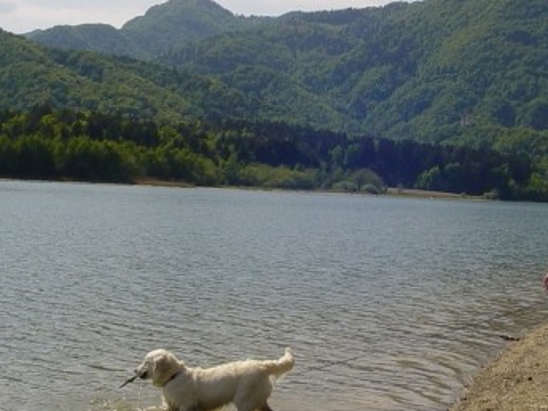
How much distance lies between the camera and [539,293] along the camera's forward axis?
1295 inches

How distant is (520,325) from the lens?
2486 cm

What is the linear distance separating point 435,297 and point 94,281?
418 inches

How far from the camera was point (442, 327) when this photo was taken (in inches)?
948

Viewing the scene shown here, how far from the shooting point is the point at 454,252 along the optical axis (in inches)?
2110

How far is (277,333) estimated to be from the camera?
22.1 metres

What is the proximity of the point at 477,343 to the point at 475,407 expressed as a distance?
7.69 metres

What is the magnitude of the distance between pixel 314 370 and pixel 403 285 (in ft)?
55.2

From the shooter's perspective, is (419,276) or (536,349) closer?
(536,349)

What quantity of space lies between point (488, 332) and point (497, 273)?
1802 cm

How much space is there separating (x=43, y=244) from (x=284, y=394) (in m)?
31.5

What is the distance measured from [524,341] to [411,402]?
6.45 metres

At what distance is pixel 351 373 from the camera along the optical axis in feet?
57.8

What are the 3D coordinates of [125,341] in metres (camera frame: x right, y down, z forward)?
(-2.99, 2.74, 20.49)

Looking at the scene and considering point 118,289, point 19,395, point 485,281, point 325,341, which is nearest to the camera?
point 19,395

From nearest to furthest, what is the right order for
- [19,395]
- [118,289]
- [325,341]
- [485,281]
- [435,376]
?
1. [19,395]
2. [435,376]
3. [325,341]
4. [118,289]
5. [485,281]

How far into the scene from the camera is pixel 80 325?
73.4 feet

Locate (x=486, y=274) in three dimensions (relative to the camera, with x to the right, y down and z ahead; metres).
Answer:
(8.59, 2.80, 40.02)

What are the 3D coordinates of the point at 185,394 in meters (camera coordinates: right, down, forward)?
(-1.19, 2.55, 13.68)

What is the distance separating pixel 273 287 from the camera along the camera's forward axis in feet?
105

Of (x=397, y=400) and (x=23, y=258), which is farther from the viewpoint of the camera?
(x=23, y=258)

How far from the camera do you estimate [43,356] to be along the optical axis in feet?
60.4

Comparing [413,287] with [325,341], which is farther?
[413,287]
